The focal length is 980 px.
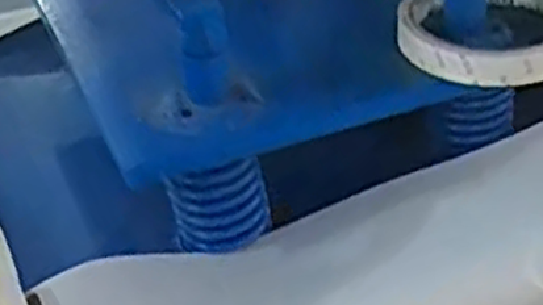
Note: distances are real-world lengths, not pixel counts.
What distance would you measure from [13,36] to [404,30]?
29.6cm

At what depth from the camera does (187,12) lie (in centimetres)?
42.1

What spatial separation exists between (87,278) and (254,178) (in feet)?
0.295

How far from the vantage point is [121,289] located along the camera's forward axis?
43.8 cm

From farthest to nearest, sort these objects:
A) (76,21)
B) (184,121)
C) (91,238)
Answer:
1. (76,21)
2. (91,238)
3. (184,121)

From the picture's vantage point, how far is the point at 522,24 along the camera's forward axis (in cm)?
50.9

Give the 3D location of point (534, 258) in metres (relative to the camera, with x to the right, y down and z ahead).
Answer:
(0.124, 0.050, 0.455)

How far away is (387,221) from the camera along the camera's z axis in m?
0.469

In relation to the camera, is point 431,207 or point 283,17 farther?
point 283,17

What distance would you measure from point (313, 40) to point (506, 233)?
0.141 m

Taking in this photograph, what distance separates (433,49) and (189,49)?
114 millimetres

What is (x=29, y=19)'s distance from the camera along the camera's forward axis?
2.193 feet

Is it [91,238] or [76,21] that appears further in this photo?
[76,21]

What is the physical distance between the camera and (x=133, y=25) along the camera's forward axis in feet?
1.745

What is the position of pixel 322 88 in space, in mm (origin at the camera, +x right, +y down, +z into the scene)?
(25, -31, 471)

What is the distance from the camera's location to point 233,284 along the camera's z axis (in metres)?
0.445

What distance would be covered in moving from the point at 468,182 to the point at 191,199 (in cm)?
13.6

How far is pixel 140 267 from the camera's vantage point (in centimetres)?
44.5

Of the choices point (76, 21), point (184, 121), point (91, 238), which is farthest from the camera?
point (76, 21)

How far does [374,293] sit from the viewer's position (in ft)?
1.453

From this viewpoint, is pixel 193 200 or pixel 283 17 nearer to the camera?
pixel 193 200

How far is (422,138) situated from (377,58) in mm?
52

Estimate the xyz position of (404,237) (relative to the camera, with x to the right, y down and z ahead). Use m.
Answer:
(0.063, 0.040, 0.461)
